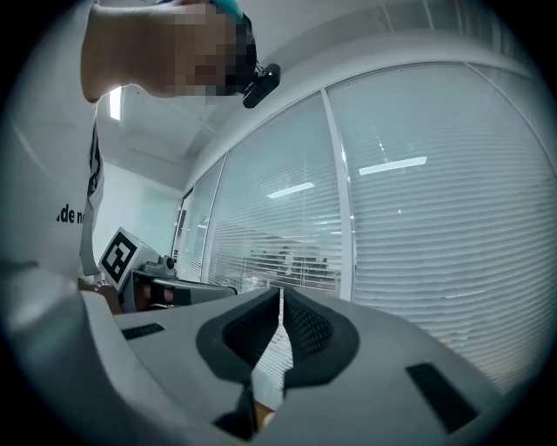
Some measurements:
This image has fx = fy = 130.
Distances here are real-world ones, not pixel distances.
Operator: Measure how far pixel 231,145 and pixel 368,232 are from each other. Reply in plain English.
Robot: Just about 149.4 cm.
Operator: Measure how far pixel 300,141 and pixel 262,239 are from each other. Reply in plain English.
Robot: Just about 58.6 cm.
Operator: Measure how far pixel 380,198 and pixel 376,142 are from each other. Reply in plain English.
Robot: Just about 25.3 cm.
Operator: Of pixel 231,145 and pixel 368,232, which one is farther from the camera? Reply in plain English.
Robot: Pixel 231,145, it's more distant.
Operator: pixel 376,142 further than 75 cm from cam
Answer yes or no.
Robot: No.
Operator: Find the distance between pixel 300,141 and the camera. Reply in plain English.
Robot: Close to 66.8 cm.
